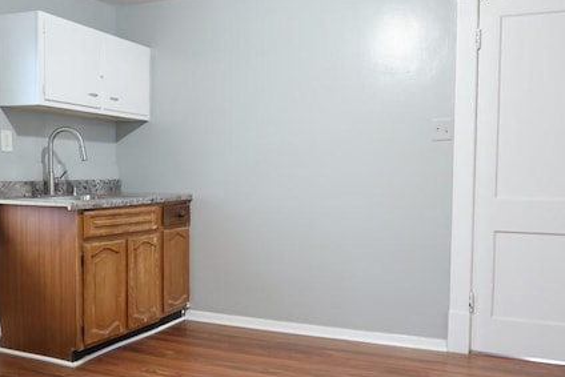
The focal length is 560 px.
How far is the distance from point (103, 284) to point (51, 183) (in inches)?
30.5

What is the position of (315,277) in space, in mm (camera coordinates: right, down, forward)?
(209, 575, 3557)

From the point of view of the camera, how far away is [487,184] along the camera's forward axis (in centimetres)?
316

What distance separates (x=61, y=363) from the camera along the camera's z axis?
292cm

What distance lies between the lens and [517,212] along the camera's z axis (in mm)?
3110

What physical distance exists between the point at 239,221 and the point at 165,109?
0.98m

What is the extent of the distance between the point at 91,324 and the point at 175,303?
31.5 inches

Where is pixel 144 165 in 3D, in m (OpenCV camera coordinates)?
(-1.01, -0.16, 4.05)

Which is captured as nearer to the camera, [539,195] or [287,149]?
[539,195]

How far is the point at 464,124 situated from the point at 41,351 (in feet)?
8.78

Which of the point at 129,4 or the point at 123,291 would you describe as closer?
the point at 123,291

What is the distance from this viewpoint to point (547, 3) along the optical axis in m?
3.04

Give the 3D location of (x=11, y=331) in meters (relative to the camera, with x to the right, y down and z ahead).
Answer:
(-1.55, 0.81, 3.10)

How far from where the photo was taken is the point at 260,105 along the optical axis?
12.1 ft

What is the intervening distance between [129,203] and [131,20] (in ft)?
5.17

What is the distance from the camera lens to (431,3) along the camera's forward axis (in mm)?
3273

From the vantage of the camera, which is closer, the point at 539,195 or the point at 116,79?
the point at 539,195

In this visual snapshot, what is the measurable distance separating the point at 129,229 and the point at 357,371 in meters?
1.53

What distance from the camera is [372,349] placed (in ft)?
10.7

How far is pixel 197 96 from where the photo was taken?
3.88 meters

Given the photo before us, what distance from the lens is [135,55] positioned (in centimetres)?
384
